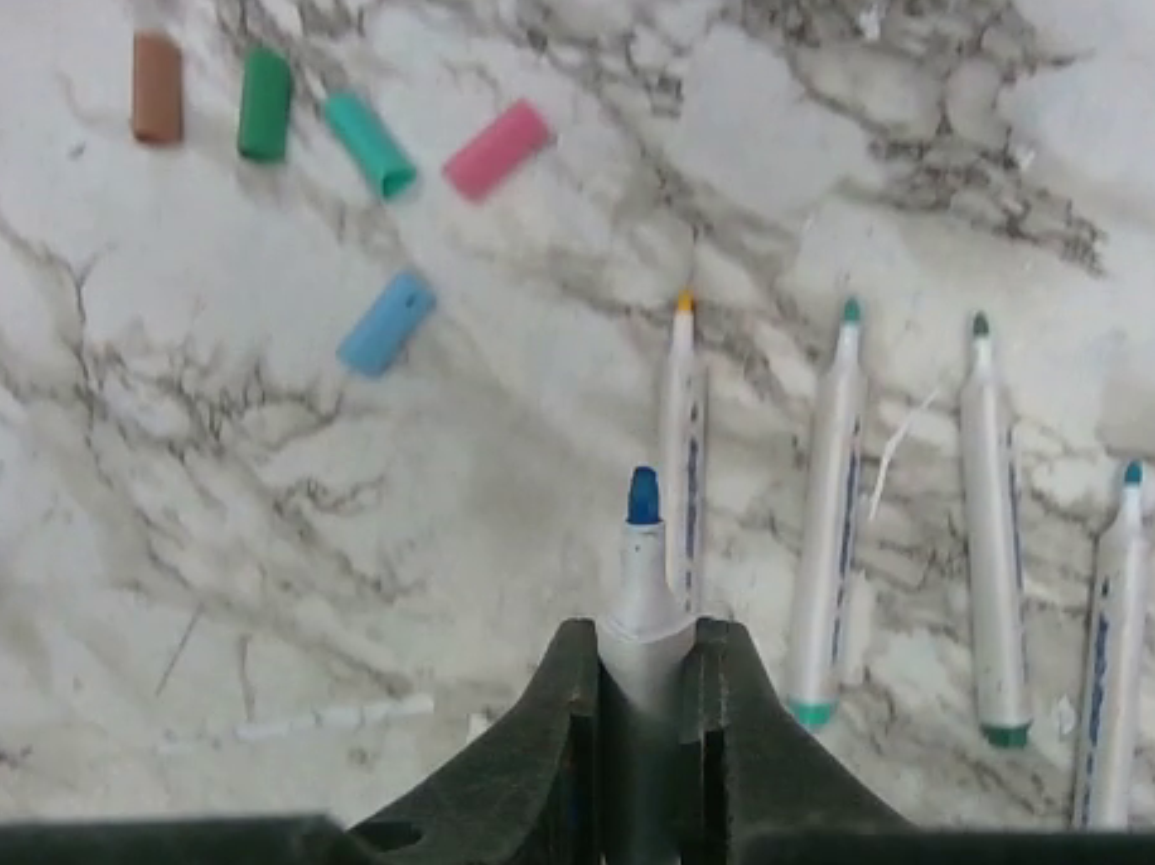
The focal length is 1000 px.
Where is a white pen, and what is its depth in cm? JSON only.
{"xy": [818, 626], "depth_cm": 25.8}
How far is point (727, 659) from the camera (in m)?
0.123
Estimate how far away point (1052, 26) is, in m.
0.260
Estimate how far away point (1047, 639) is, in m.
0.259
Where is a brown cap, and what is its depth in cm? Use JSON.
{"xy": [157, 59], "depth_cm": 29.3}
